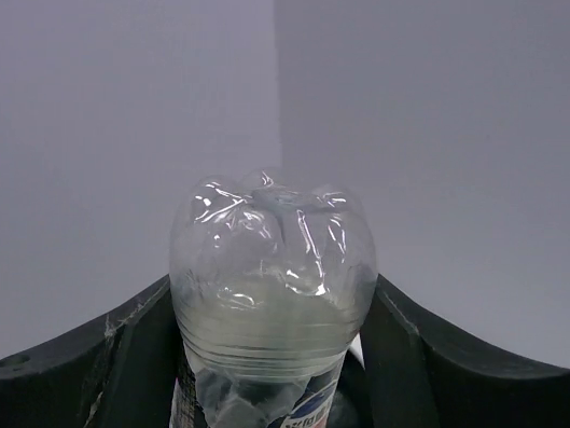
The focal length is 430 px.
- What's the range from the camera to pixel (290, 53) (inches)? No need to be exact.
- The camera is 27 inches from pixel (290, 53).
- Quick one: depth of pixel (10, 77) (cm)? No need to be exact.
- Somewhere near 41 centimeters.
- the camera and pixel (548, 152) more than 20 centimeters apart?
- Yes
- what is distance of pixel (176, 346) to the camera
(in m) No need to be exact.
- About 0.13 meters.
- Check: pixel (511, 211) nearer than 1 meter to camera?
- Yes
